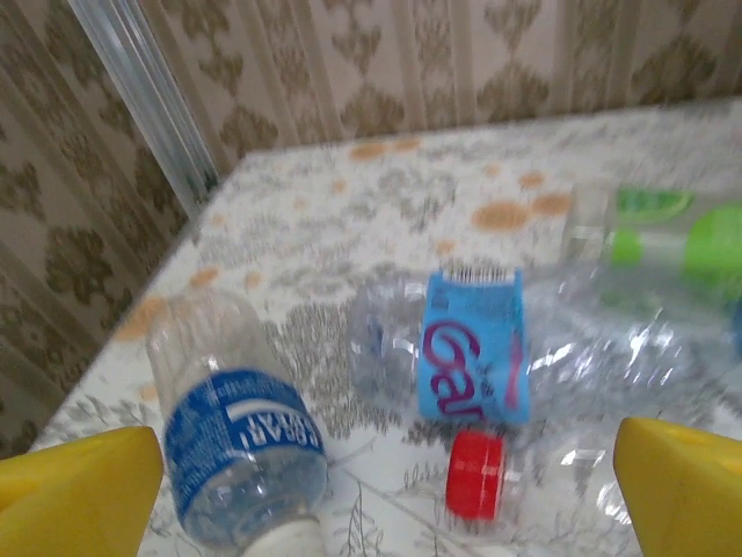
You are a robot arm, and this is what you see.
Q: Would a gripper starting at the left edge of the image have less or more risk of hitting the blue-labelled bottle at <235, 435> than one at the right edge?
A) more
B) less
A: A
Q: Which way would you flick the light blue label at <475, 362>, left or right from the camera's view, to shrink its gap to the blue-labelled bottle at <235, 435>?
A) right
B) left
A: B
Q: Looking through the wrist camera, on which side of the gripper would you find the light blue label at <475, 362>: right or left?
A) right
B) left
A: A
